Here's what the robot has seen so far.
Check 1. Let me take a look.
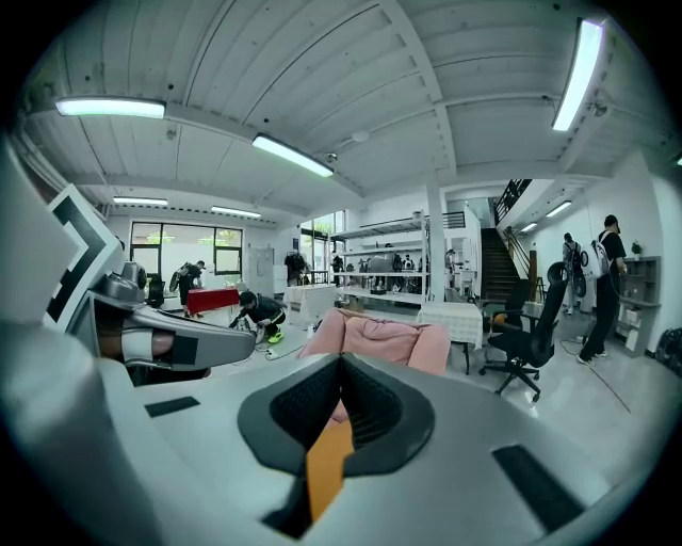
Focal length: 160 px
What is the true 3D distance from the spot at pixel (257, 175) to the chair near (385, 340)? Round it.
3.2 metres
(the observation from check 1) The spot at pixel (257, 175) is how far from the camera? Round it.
2.4 metres
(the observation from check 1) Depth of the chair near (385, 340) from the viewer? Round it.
0.7 metres
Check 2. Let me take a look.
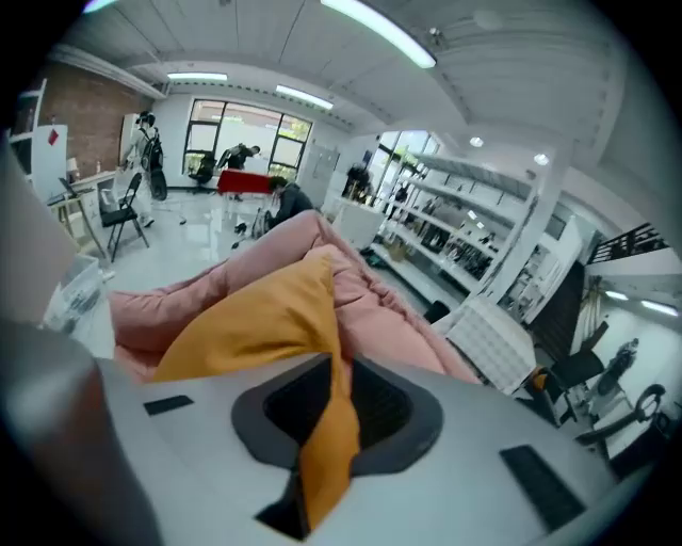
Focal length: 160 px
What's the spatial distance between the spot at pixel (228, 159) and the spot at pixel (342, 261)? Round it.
4.2 metres
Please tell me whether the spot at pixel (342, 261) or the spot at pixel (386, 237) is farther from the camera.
The spot at pixel (386, 237)
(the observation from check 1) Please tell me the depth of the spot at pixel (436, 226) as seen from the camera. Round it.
2.5 metres
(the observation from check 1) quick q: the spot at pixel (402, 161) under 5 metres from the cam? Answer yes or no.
Yes
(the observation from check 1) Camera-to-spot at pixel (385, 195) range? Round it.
3.0 metres
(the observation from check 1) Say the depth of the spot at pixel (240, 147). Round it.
1.7 metres
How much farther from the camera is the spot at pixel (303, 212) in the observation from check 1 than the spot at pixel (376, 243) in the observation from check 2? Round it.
1.4 metres
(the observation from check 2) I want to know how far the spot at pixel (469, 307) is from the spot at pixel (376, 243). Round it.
2.1 metres
